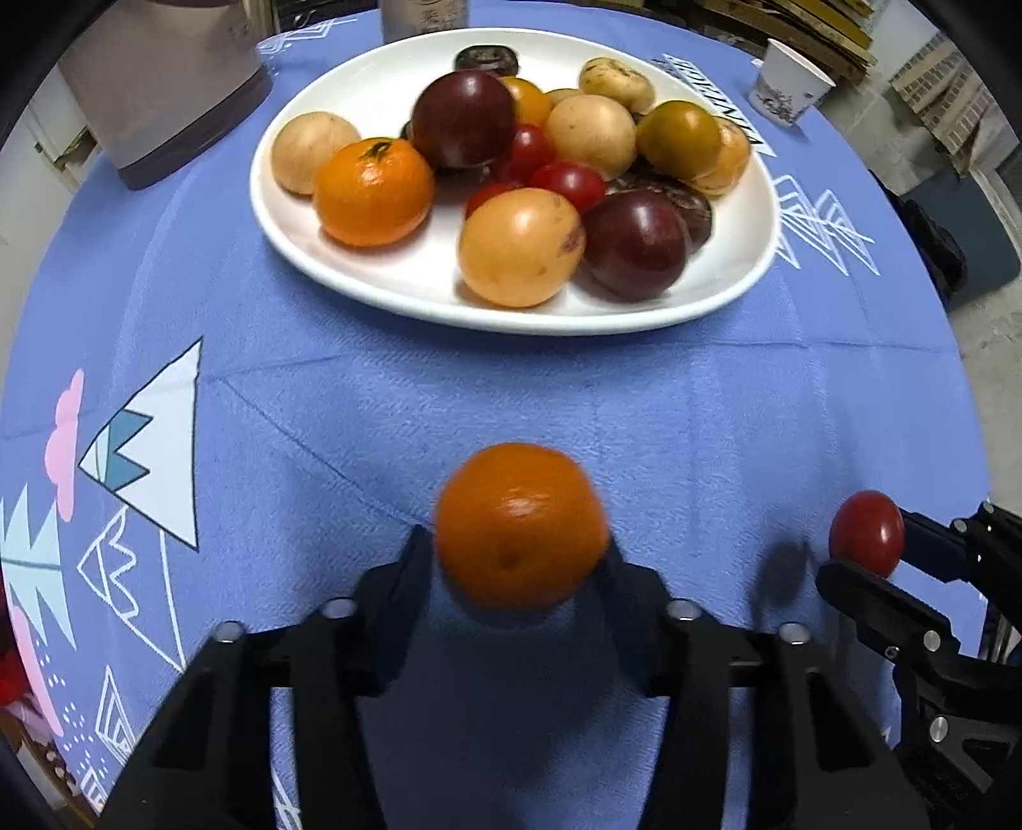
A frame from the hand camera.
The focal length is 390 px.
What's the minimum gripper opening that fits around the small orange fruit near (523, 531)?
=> roughly 0.045 meters
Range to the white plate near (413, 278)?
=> The white plate near (413, 278) sits about 0.134 meters away.
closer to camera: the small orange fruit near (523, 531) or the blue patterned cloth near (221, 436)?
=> It looks like the small orange fruit is nearer.
